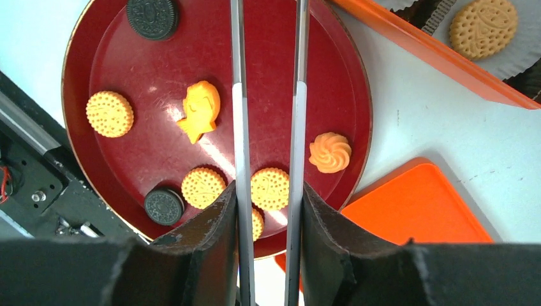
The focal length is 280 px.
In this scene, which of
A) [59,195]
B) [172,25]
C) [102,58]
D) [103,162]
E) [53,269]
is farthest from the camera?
[59,195]

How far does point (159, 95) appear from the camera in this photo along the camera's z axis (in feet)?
0.914

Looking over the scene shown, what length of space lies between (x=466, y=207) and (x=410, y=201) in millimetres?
50

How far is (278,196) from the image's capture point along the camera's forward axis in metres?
0.290

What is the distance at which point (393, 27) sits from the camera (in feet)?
0.652

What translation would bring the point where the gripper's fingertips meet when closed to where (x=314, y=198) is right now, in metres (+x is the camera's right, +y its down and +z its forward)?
(0.019, 0.002, -0.038)

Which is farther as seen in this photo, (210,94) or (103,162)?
(103,162)

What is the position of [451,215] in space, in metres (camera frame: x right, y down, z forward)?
(0.191, 0.067, 0.292)

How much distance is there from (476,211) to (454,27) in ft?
0.618

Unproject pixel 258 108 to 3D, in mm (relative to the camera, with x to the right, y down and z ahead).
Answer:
(-15, -45, 273)

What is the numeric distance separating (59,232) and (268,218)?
270 mm

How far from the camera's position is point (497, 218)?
0.943 ft

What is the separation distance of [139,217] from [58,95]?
6.24 inches

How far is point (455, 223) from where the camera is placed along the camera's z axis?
0.964 feet

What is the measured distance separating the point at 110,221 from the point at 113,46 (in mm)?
209

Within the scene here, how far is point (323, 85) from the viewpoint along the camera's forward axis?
260 mm

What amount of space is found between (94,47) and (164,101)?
0.082 meters

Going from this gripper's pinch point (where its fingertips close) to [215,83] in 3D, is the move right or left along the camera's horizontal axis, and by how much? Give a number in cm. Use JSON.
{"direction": "left", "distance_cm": 5.4}

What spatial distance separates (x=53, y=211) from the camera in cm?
34.0

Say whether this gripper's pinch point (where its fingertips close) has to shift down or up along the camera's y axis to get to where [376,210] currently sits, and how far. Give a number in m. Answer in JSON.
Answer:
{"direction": "down", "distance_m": 0.046}

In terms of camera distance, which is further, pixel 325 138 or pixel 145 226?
pixel 145 226

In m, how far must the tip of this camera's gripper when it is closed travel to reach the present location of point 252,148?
0.140

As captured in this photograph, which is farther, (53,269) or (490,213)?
(490,213)

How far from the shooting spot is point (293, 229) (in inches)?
4.41

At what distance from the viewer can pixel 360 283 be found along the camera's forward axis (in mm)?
46

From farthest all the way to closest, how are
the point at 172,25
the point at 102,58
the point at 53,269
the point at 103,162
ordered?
the point at 103,162 → the point at 102,58 → the point at 172,25 → the point at 53,269

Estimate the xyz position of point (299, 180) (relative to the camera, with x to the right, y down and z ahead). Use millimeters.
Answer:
(11, 12, 118)
